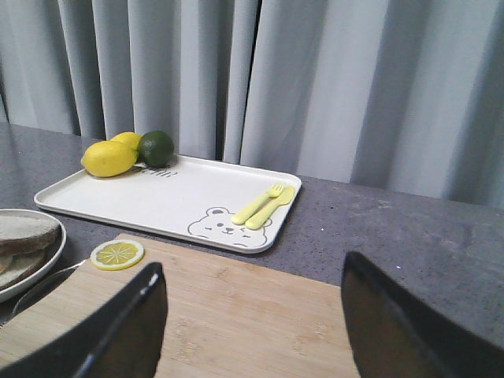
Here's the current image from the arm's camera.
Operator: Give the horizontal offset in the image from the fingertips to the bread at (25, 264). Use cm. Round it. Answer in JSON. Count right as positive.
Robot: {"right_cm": -25}
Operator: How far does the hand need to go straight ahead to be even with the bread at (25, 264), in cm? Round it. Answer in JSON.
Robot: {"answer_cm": 27}
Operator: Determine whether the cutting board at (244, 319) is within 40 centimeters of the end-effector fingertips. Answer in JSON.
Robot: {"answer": true}
